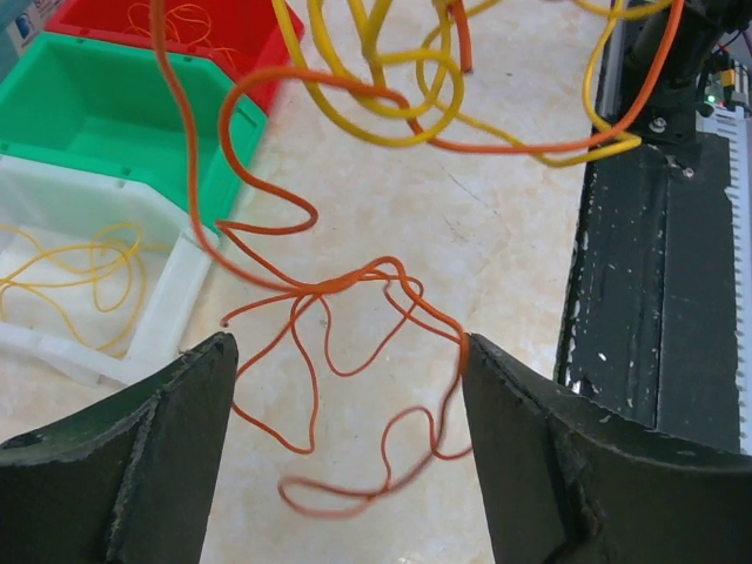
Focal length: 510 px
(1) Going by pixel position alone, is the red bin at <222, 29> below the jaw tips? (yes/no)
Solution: No.
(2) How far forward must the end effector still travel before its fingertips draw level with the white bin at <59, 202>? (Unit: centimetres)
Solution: Ignoring sideways offset, the white bin at <59, 202> is ahead of the fingertips along the tool axis by 19.2 cm.
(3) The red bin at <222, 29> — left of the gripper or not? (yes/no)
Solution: yes
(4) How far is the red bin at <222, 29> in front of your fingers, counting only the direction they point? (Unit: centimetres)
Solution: Looking down the gripper's axis, the fingertips are behind the red bin at <222, 29> by 41.6 cm.
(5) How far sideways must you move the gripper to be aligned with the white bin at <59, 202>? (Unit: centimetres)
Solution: The TCP must translate sideways to align with the white bin at <59, 202>, by 20.4 cm to the left.
